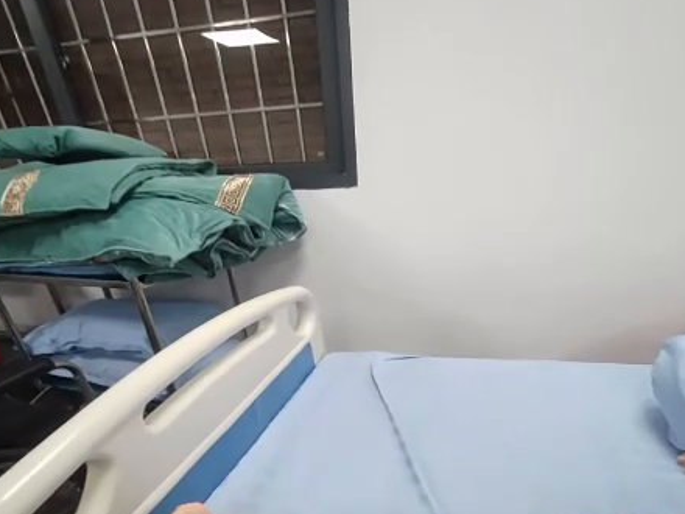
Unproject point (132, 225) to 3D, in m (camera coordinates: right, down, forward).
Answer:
(-0.435, -0.079, 1.056)

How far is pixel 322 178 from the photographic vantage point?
1.565 m

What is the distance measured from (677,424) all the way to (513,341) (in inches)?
23.55

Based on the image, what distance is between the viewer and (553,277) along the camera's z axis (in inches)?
48.47

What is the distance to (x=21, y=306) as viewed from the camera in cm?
238.8

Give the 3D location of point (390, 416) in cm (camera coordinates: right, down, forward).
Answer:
(8.5, 37.2, 80.2)

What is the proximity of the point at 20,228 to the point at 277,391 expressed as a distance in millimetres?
910

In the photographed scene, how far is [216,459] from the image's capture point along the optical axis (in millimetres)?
637

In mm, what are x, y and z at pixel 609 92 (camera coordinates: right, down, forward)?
(621, -490, 1242)

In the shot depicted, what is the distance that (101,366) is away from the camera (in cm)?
156.1

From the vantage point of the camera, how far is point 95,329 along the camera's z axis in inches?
59.27

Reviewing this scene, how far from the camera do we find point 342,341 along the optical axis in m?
1.472

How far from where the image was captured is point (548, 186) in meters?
1.246

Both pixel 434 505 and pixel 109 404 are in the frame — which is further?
pixel 434 505

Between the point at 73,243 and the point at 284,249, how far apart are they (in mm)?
564

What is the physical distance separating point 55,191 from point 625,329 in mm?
1433

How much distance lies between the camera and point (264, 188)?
1330mm

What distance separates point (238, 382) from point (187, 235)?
55.1 centimetres

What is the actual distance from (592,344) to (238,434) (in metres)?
0.959
